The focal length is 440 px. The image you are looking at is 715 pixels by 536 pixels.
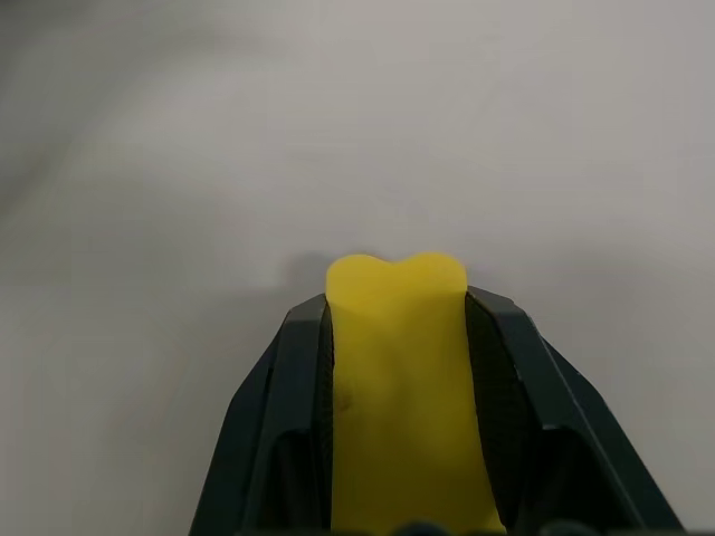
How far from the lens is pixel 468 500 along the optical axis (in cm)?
7.7

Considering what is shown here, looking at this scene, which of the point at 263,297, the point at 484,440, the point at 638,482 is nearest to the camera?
the point at 638,482

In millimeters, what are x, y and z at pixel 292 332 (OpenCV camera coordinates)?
(-10, 11, 75)

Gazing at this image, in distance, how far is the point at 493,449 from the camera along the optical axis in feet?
0.24

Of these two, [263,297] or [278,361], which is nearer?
[278,361]

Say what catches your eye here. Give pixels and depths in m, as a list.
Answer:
- yellow eraser (398, 391): 0.086 m

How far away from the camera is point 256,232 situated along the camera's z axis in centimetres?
11.4

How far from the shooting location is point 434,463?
81 mm

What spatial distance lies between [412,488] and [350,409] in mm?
18

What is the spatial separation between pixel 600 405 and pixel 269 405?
0.05 meters

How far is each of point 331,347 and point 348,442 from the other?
18mm

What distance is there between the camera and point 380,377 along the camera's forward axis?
0.09 metres

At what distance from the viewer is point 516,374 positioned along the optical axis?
66mm

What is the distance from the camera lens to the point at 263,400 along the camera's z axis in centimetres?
6.6

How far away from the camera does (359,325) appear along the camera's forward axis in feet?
0.29

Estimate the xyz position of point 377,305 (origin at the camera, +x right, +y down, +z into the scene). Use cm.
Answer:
(0.5, 0.8, 9.2)

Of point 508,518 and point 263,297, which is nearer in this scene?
point 508,518

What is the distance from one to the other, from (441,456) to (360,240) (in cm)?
5.7
